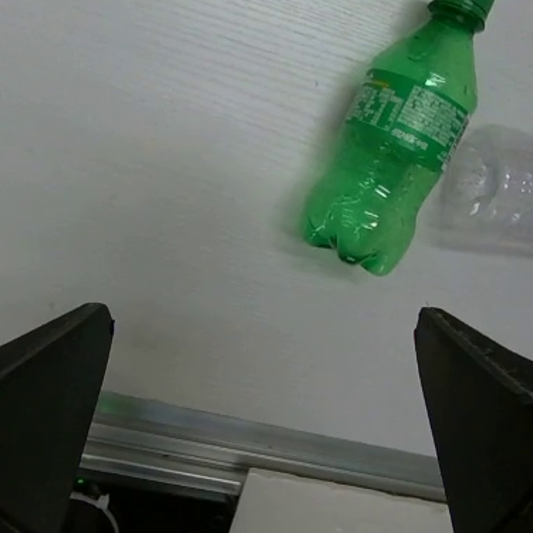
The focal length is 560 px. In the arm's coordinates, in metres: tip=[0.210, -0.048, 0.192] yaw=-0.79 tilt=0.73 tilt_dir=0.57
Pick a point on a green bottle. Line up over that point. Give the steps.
Green bottle: pixel (407, 121)
Going straight down, the gripper lands at: (217, 230)
Error right in the image ≈ 0.090 m
Error up in the image ≈ 0.060 m
Image right, in the arm's axes = (cos(yaw), sin(yaw)) = (cos(-0.79), sin(-0.79)) = (0.704, -0.710)
Image up, in the arm's axes = (-sin(yaw), cos(yaw)) = (0.710, 0.704)
Move = error right · image right + error up · image up = 0.090 · (0.704, -0.710) + 0.060 · (0.710, 0.704) = (0.106, -0.022) m
Goal = tip + move = (0.210, -0.048) + (0.106, -0.022) = (0.316, -0.070) m
Length of the move = √(0.106² + (-0.022)²) = 0.108 m
Lined up to begin with (within 0.02 m)? 0.108 ≥ 0.02, so no
